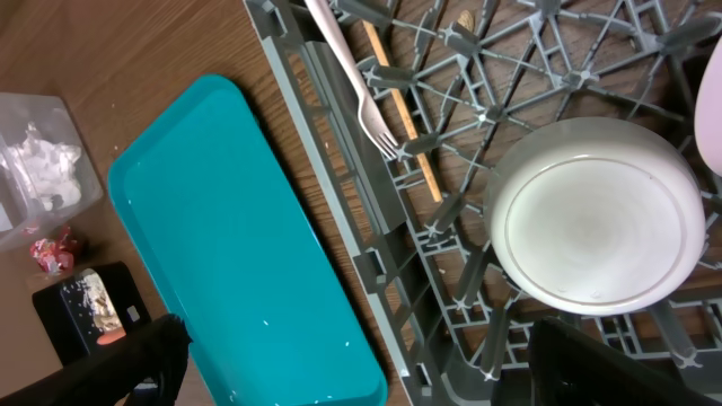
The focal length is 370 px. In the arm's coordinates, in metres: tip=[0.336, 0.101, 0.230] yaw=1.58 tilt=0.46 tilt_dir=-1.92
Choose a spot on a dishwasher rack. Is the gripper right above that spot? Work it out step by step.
Dishwasher rack: pixel (372, 268)
Going straight down, the gripper lands at: (480, 175)
Error right in the image ≈ -0.061 m
Error up in the image ≈ -0.060 m
Image right, in the arm's axes = (cos(yaw), sin(yaw)) = (cos(1.58), sin(1.58)) = (-0.009, 1.000)
Image up, in the arm's axes = (-sin(yaw), cos(yaw)) = (-1.000, -0.009)
Move = error right * image right + error up * image up = -0.061 * (-0.009, 1.000) + (-0.060) * (-1.000, -0.009) = (0.061, -0.060) m
New position = tip + move = (0.336, 0.101) + (0.061, -0.060) = (0.397, 0.041) m
Length of the move = sqrt(0.061^2 + (-0.060)^2) = 0.086 m
Lined up (within 0.02 m)? 0.086 >= 0.02, so no
